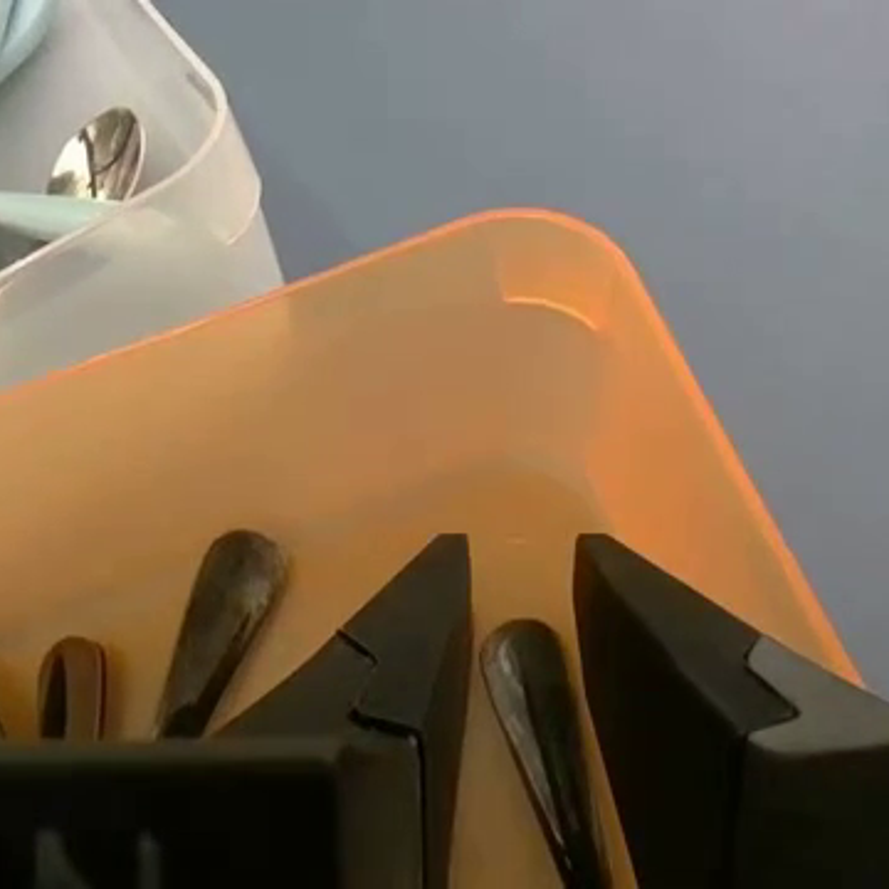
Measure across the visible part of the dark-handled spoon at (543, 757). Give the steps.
Real span ≈ 1.2 cm
Opposite edges: (517, 765), (581, 747)
Span in the image = √((581 − 517)² + (765 − 747)²) = 66 px
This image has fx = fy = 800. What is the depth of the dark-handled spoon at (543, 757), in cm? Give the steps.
Distance from the camera = focal length × real span ÷ span in the image = 800 × 1.2 ÷ 66 = 14.5 cm
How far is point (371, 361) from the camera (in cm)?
13.5
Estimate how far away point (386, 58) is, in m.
0.24
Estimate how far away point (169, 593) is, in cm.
15.9
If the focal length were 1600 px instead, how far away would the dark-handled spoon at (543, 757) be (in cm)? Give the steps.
Distance from the camera = focal length × real span ÷ span in the image = 1600 × 1.2 ÷ 66 = 29.1 cm
